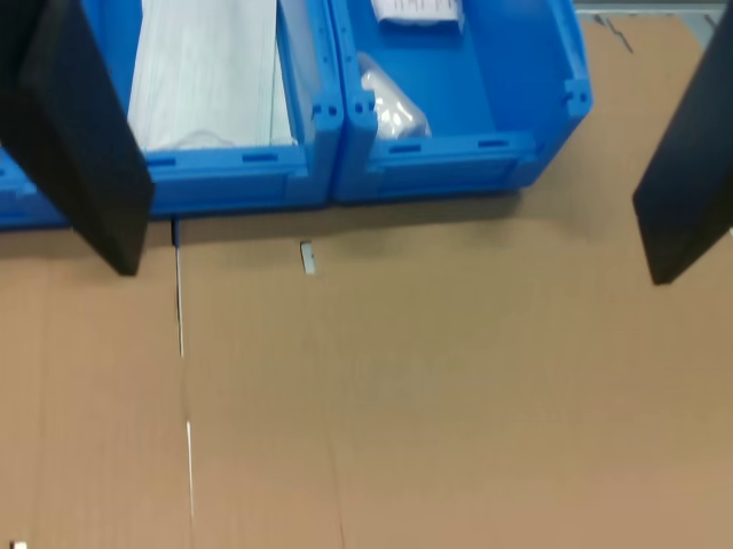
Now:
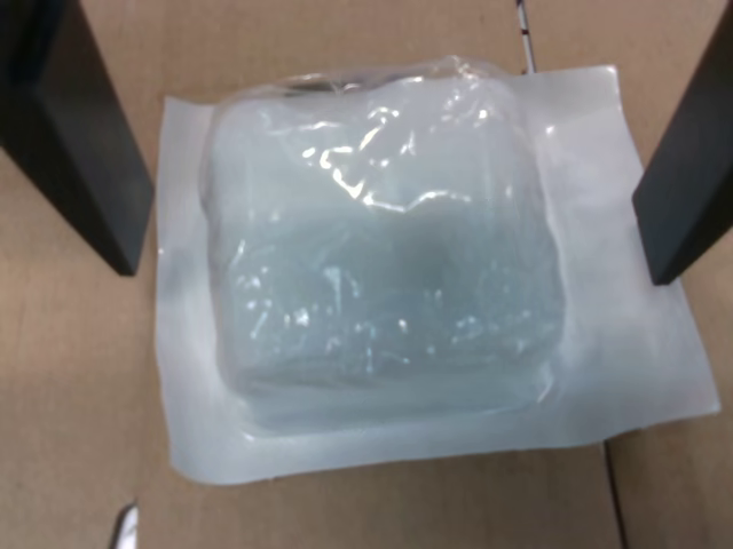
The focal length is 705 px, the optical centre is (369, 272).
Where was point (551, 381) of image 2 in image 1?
out of view
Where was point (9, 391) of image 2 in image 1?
out of view
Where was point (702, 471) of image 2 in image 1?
out of view
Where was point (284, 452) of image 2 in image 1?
out of view
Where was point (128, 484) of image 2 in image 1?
out of view
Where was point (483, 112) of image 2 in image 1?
out of view
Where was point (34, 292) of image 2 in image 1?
out of view
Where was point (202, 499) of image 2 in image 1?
out of view
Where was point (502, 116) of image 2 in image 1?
out of view
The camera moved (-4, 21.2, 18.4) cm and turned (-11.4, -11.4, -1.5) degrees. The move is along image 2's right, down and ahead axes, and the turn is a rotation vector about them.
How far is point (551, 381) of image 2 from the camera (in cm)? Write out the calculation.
Same point in image 1: out of view, so can't triangulate
Depth by eye ≈ 11.8 cm
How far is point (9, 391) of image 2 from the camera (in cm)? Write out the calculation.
Same point in image 1: out of view, so can't triangulate
Depth by eye ≈ 12.2 cm
